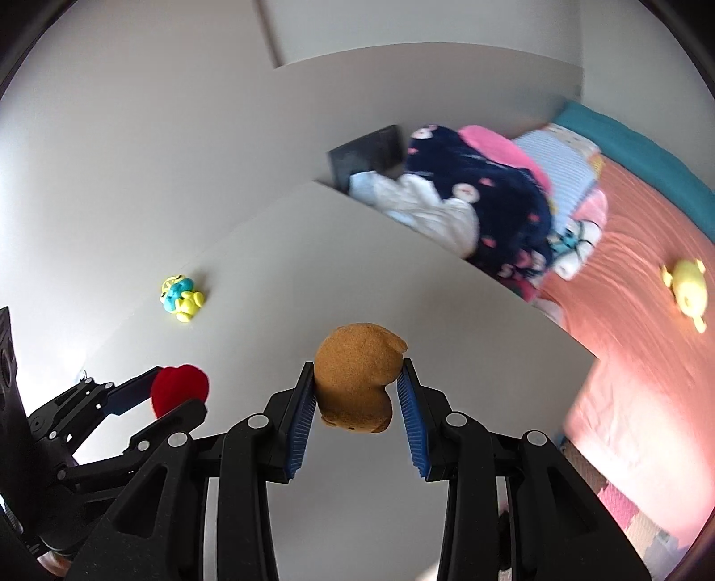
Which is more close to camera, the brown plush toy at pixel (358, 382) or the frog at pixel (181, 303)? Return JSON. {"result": "brown plush toy"}
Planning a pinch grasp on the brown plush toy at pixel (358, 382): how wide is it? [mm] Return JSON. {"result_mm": 31}
